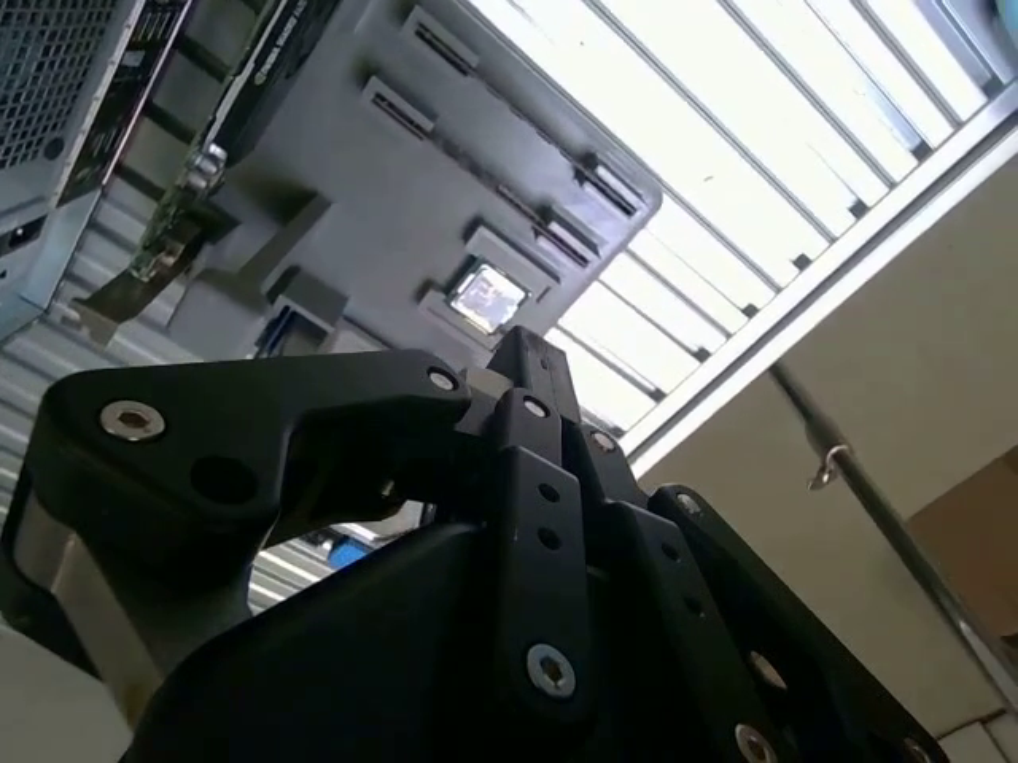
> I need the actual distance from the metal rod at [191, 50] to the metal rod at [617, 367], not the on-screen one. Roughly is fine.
29 centimetres
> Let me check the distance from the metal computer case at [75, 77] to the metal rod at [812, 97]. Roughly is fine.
34 centimetres
